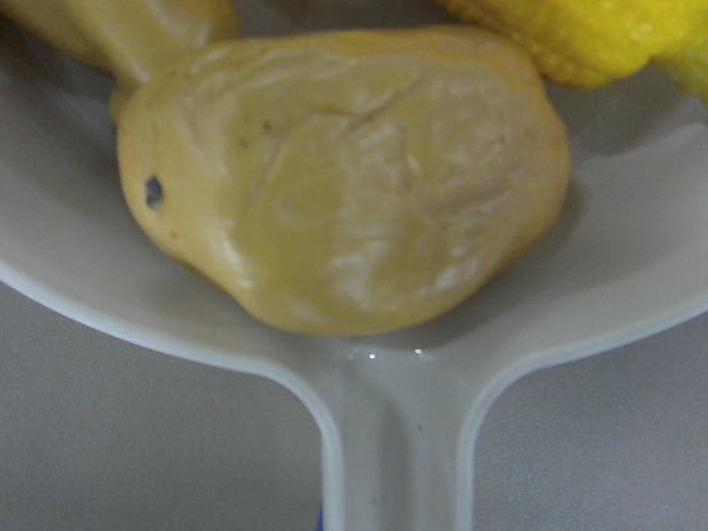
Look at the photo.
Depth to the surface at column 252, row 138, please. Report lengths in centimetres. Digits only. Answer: 11.1
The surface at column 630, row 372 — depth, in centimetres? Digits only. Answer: 18.6
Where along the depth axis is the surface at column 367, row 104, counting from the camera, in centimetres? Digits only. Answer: 11.3
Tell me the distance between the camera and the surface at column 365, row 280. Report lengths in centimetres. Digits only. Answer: 11.7
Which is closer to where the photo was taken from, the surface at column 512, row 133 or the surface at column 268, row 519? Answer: surface at column 512, row 133
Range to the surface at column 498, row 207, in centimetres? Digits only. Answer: 12.2
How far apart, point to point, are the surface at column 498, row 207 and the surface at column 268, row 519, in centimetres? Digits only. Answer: 13.7
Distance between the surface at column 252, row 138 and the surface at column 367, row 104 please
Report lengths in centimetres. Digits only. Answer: 2.3
